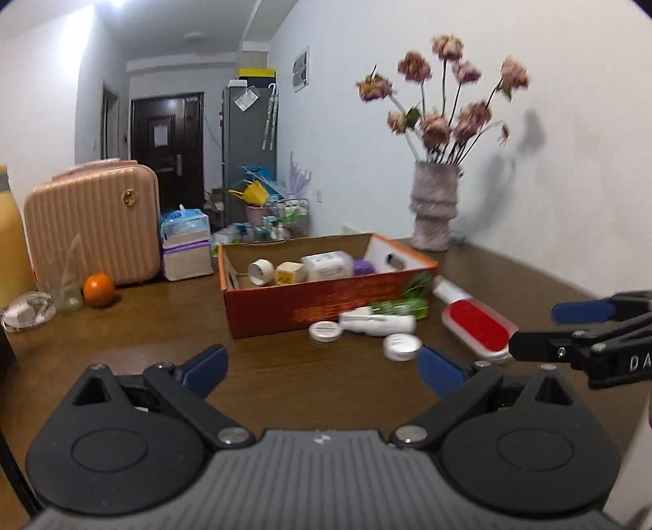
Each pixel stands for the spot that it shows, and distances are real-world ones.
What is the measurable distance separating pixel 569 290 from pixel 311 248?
2.022 ft

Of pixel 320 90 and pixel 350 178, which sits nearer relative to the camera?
pixel 350 178

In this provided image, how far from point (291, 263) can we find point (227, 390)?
1.033 ft

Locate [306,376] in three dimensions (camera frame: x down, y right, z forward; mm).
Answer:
(117, -21, 328)

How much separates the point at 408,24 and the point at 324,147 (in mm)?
1063

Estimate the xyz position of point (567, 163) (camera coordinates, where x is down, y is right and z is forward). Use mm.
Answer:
(-271, 604, 544)

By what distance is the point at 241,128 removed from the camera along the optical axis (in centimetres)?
276.9

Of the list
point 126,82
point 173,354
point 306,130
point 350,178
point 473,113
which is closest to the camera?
point 173,354

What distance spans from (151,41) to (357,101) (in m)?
3.31

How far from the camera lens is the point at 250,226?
2961 millimetres

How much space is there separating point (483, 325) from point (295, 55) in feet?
8.86

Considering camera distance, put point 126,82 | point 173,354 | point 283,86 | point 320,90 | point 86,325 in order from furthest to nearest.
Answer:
1. point 126,82
2. point 283,86
3. point 320,90
4. point 86,325
5. point 173,354

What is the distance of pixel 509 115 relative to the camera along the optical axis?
67.1 centimetres

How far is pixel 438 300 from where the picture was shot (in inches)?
20.10

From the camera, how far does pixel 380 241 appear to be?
63.2 cm

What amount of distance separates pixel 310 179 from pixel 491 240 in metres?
1.61

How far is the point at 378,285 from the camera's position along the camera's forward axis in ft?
1.44

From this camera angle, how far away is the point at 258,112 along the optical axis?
2.77 m

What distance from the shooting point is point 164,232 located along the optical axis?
541 mm

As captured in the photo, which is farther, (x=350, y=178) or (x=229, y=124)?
(x=229, y=124)

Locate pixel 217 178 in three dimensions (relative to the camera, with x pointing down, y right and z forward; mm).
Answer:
(-1442, -1649, 4338)

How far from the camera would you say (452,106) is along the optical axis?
2.825 feet

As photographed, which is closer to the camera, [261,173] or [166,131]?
[261,173]
